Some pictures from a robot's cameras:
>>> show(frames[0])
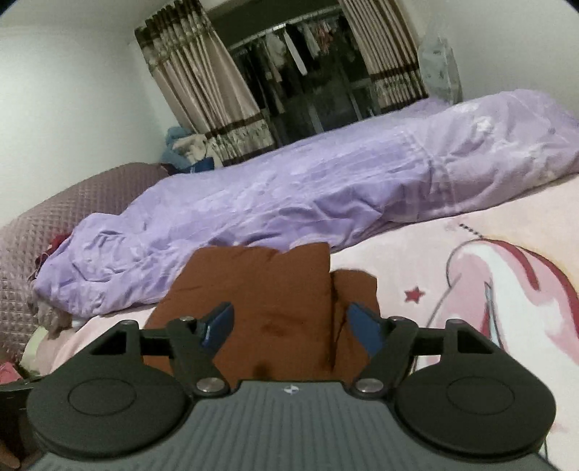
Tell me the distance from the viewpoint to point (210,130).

2.26 meters

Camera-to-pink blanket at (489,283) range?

0.25 meters

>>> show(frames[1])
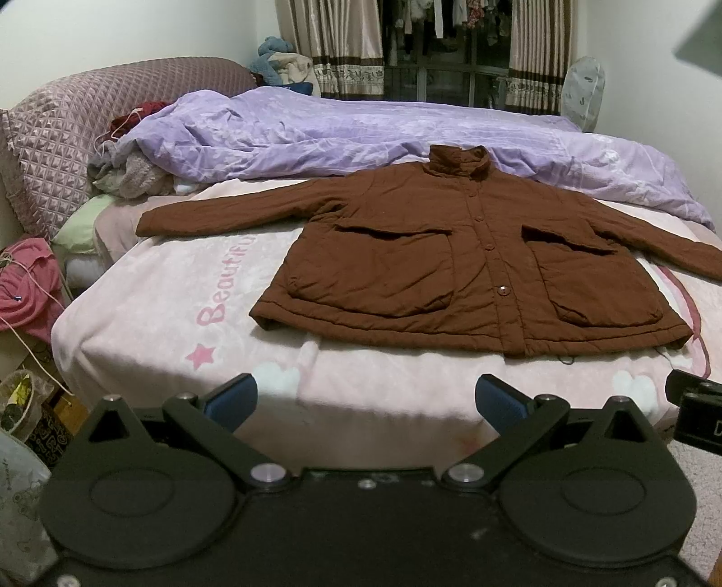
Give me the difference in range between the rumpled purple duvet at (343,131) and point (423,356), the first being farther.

0.68 meters

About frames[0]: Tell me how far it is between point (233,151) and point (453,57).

2.14 meters

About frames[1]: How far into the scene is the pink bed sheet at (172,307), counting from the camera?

0.40 meters

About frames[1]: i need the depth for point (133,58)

1.20 meters

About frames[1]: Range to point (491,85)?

3.02 meters

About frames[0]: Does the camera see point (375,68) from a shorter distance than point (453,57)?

nope

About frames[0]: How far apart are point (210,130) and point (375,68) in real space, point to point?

1.60 meters

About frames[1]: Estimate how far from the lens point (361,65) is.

2.25 meters

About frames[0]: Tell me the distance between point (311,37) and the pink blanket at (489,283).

3.12 meters

